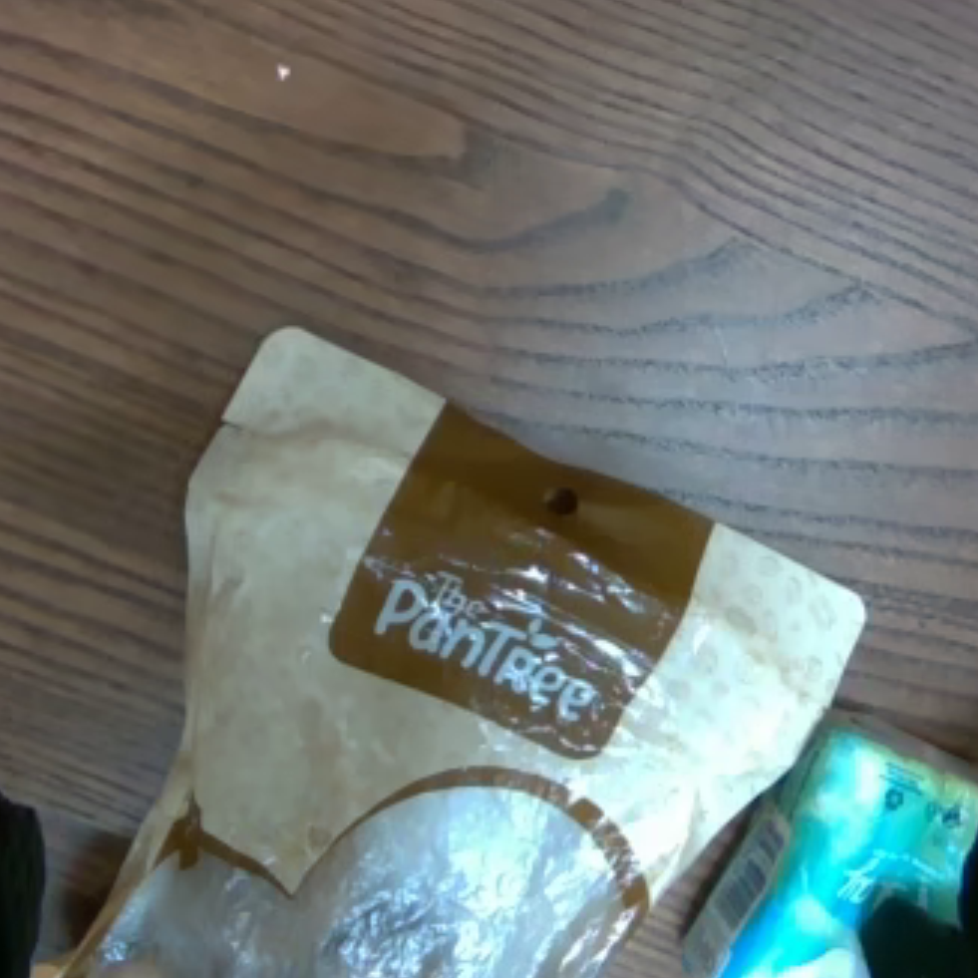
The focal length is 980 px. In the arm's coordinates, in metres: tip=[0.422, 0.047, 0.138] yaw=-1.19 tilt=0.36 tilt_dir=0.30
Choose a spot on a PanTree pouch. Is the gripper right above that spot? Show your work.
PanTree pouch: pixel (512, 665)
Spot straight below the gripper: (475, 602)
Gap right in the picture ≈ 0.008 m
Gap up in the picture ≈ -0.015 m
Picture right, in the arm's axes = (cos(yaw), sin(yaw)) = (cos(-1.19), sin(-1.19)) = (0.372, -0.928)
Picture up, in the arm's axes = (-sin(yaw), cos(yaw)) = (0.928, 0.372)
Move = gap right · picture right + gap up · picture up = 0.008 · (0.372, -0.928) + (-0.015) · (0.928, 0.372) = (-0.011, -0.013) m
Target = tip + move = (0.422, 0.047) + (-0.011, -0.013) = (0.411, 0.034) m
Distance to move = √((-0.011)² + (-0.013)²) = 0.017 m
Lined up (within 0.02 m)? 0.017 < 0.02, so yes
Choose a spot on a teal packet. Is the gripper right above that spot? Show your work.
Teal packet: pixel (865, 823)
Spot straight below the gripper: (475, 602)
Gap right in the picture ≈ 0.088 m
Gap up in the picture ≈ -0.050 m
Picture right, in the arm's axes = (cos(yaw), sin(yaw)) = (cos(-1.19), sin(-1.19)) = (0.372, -0.928)
Picture up, in the arm's axes = (-sin(yaw), cos(yaw)) = (0.928, 0.372)
Move = gap right · picture right + gap up · picture up = 0.088 · (0.372, -0.928) + (-0.050) · (0.928, 0.372) = (-0.014, -0.100) m
Target = tip + move = (0.422, 0.047) + (-0.014, -0.100) = (0.408, -0.053) m
Distance to move = √((-0.014)² + (-0.100)²) = 0.101 m
Lined up (within 0.02 m)? 0.101 ≥ 0.02, so no
